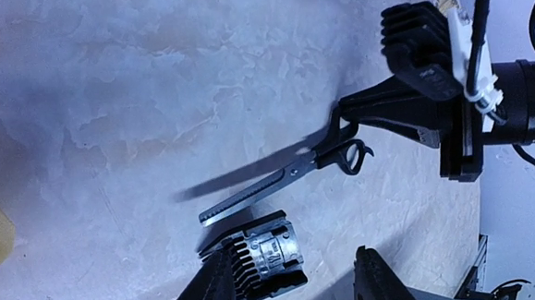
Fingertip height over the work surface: 3.2 inches
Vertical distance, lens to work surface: 6.0 inches
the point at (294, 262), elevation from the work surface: 0.8 inches
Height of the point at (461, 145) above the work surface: 3.8 inches
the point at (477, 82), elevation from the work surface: 4.7 inches
